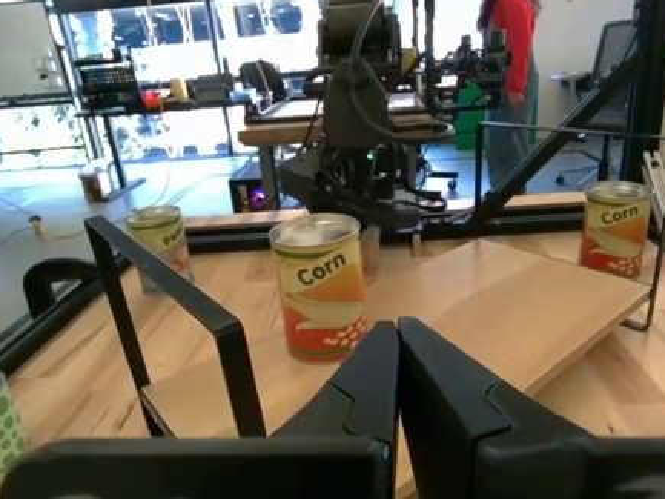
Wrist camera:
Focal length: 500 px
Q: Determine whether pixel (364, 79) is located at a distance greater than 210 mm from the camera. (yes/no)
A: Yes
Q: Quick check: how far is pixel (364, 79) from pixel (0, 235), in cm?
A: 394.6 cm
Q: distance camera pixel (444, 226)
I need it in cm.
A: 69.8 cm
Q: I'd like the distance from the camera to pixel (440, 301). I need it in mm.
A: 452 mm
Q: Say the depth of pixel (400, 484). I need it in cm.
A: 26.9 cm
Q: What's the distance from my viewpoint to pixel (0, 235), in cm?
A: 358.7 cm
